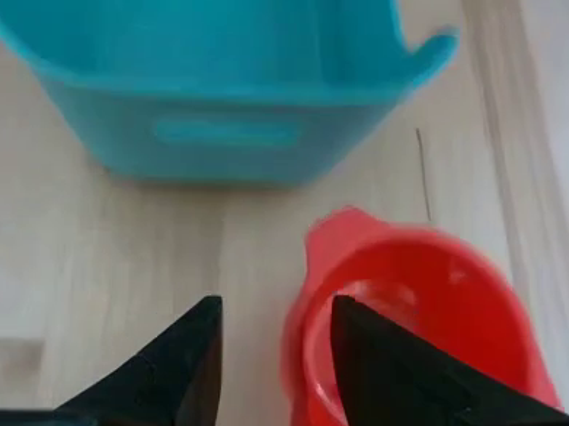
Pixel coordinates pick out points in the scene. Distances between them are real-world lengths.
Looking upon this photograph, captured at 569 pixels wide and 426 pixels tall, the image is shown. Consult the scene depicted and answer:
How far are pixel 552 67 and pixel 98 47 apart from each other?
0.181m

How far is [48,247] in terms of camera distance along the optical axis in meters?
0.134

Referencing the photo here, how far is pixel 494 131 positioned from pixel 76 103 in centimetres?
15.1

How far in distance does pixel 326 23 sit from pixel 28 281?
0.458 feet

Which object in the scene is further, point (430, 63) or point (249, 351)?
point (249, 351)

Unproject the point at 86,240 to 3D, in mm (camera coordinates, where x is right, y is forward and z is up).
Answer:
(-60, 137, -8)

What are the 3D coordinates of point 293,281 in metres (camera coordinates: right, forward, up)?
(0.002, 0.145, -0.021)

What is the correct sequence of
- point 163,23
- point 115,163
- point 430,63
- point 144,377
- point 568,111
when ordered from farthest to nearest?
point 568,111, point 163,23, point 115,163, point 430,63, point 144,377

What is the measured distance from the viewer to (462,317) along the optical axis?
0.136 meters

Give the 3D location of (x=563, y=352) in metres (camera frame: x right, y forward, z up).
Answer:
(0.086, 0.155, -0.044)

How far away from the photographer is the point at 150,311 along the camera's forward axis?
0.434ft

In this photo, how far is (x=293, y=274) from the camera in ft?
0.481

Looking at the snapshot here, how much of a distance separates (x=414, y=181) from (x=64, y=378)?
5.06 inches

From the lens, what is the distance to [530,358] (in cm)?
12.6

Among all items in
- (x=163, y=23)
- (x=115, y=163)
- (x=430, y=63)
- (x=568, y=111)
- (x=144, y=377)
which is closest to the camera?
(x=144, y=377)

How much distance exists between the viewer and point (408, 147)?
17.6 centimetres

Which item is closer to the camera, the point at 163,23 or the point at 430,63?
the point at 430,63

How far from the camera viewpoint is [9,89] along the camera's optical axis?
15.3cm

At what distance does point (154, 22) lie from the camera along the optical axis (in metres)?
0.174

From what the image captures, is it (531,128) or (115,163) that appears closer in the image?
(115,163)

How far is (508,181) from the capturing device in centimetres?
17.9

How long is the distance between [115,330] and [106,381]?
70 millimetres

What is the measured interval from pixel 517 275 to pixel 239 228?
3.66 inches
